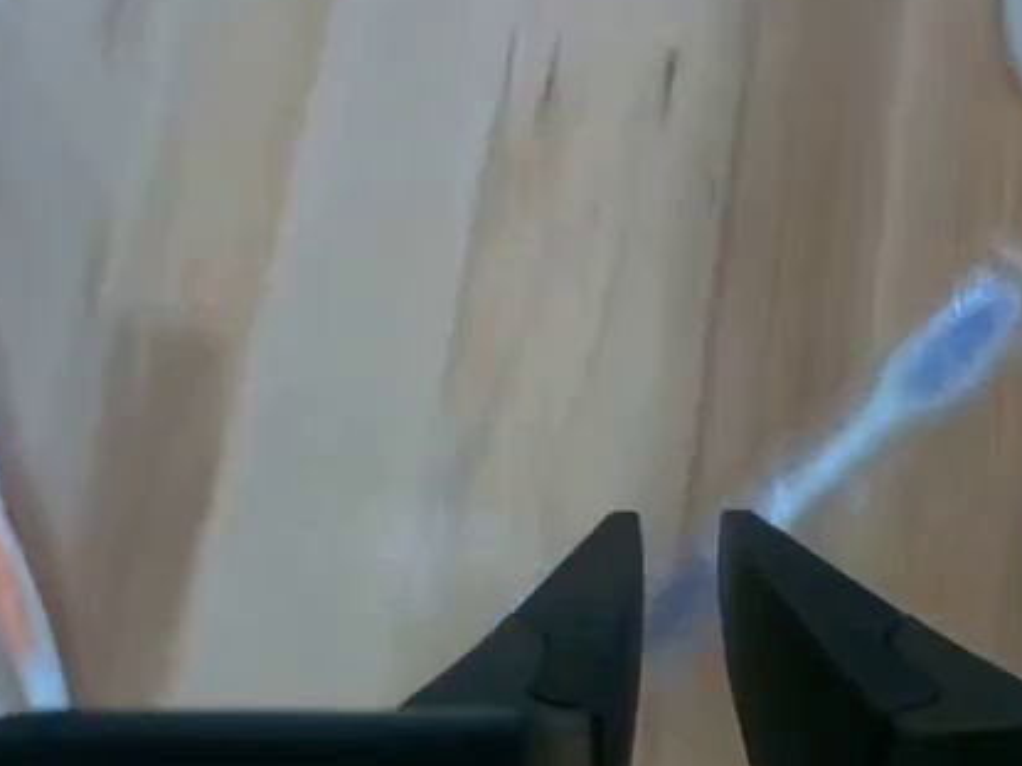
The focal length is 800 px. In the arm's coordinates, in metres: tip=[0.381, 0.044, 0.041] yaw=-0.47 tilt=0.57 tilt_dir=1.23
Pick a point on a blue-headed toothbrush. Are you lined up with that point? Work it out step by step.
Blue-headed toothbrush: at (890, 407)
Where the gripper would land: (691, 545)
Gap right in the picture ≈ 0.041 m
Gap up in the picture ≈ 0.027 m
Picture right, in the arm's axes = (cos(yaw), sin(yaw)) = (cos(-0.47), sin(-0.47)) = (0.892, -0.453)
Picture up, in the arm's axes = (-sin(yaw), cos(yaw)) = (0.453, 0.892)
Move = gap right * picture right + gap up * picture up = 0.041 * (0.892, -0.453) + 0.027 * (0.453, 0.892) = (0.049, 0.006) m
New position = tip + move = (0.381, 0.044) + (0.049, 0.006) = (0.430, 0.050) m
Length of the move = sqrt(0.049^2 + 0.006^2) = 0.049 m
Lined up (within 0.02 m)? 0.049 >= 0.02, so no
